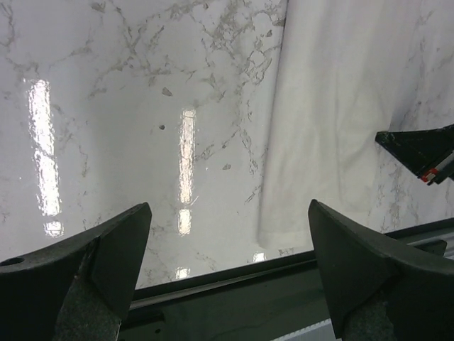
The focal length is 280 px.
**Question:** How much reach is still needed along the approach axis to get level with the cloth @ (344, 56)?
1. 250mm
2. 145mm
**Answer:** 1

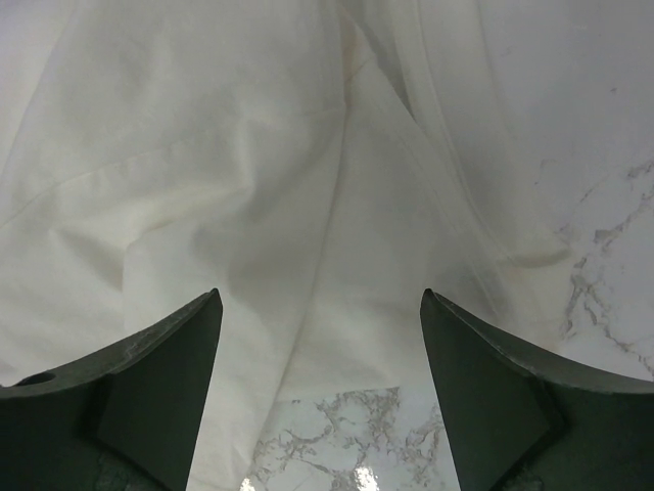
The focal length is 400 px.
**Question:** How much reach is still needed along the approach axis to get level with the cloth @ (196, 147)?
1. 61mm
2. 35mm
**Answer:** 1

